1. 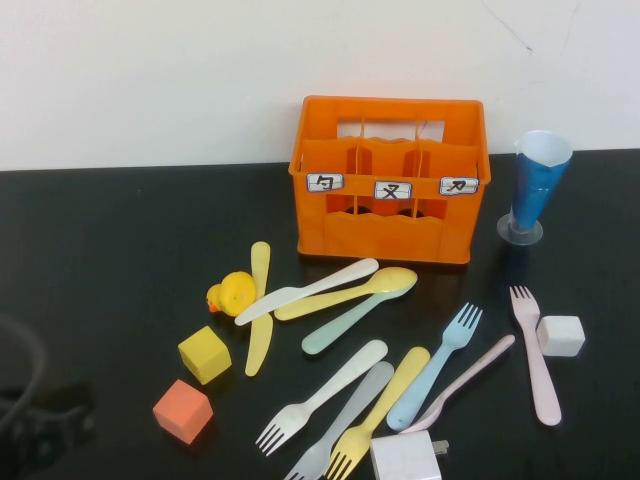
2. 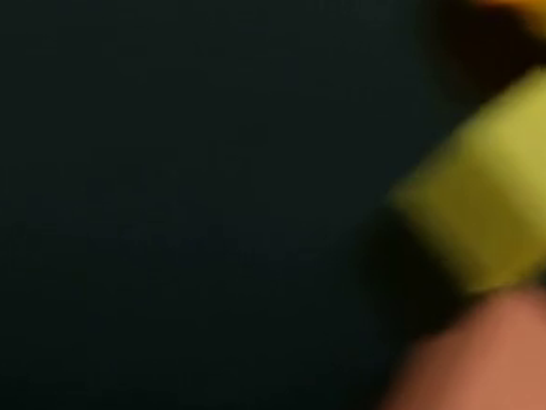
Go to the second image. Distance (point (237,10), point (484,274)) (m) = 0.094
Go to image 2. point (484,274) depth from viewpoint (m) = 0.278
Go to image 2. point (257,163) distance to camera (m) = 0.279
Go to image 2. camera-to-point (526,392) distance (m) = 0.233
